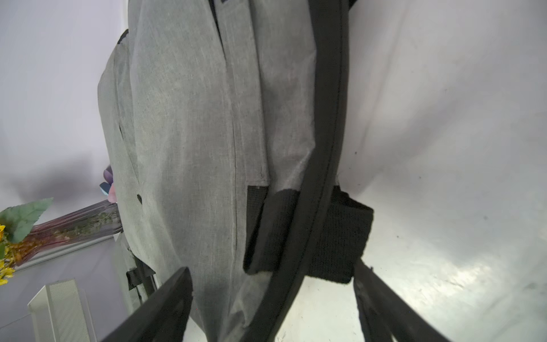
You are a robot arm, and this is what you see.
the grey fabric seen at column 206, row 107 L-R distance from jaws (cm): left 4.7
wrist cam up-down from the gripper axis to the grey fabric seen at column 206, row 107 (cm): up 6.3
